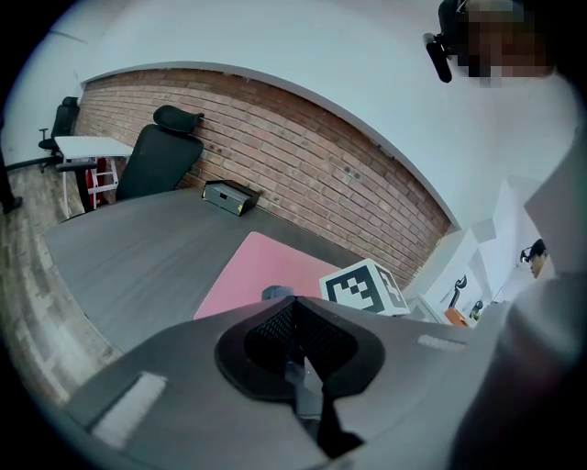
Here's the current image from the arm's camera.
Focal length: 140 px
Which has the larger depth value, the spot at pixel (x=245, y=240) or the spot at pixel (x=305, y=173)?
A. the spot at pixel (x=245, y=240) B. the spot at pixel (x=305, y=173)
B. the spot at pixel (x=305, y=173)

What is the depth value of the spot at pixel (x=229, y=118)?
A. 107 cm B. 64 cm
B. 64 cm

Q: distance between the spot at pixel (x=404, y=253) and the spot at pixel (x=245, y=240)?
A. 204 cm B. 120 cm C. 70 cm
B. 120 cm

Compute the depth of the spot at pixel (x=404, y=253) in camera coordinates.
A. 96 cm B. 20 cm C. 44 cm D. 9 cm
A. 96 cm

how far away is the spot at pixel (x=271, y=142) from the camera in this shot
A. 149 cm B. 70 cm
B. 70 cm

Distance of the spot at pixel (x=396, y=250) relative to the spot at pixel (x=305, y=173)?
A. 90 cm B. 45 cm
A. 90 cm

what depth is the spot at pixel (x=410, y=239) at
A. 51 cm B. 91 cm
B. 91 cm

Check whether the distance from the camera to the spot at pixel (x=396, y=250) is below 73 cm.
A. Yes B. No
B. No

